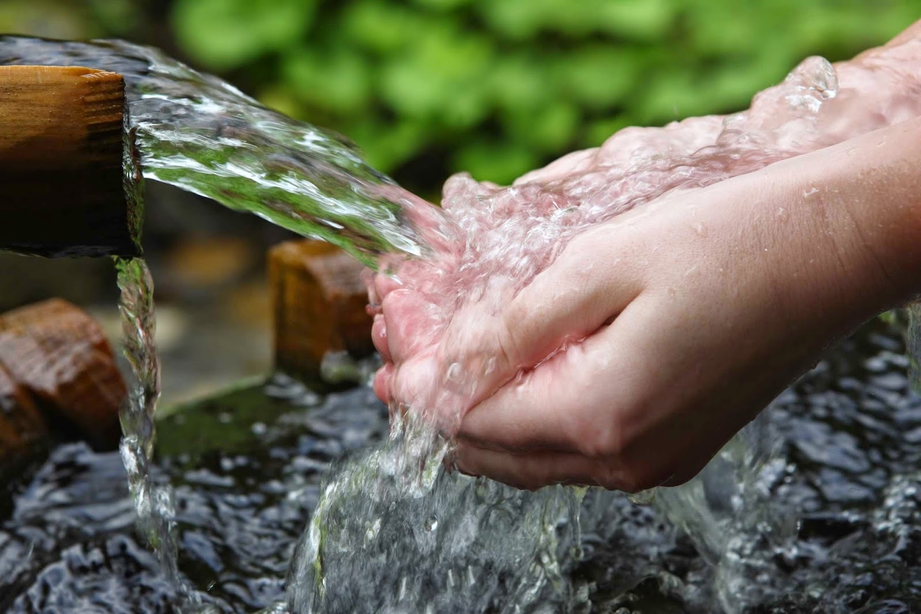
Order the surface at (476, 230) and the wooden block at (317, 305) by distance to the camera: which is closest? The surface at (476, 230) is nearer the lens.
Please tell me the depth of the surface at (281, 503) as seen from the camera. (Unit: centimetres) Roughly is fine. The surface at (281, 503) sits about 70 cm away.
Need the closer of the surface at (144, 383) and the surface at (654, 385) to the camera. The closer one is the surface at (654, 385).
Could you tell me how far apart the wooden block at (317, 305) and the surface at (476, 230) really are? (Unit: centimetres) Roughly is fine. My estimate is 20 cm.
